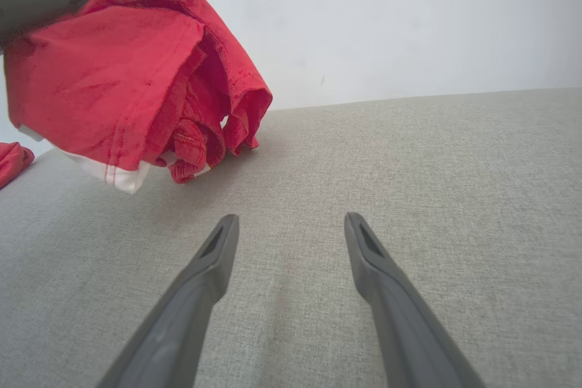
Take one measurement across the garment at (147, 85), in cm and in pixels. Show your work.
True span ~ 15.1 cm
Edges: (42, 137), (238, 42)
Span in pixels = sqrt((238 - 42)**2 + (137 - 42)**2) = 218 px
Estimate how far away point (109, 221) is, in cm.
24.7
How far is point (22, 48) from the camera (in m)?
0.149
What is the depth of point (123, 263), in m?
0.205
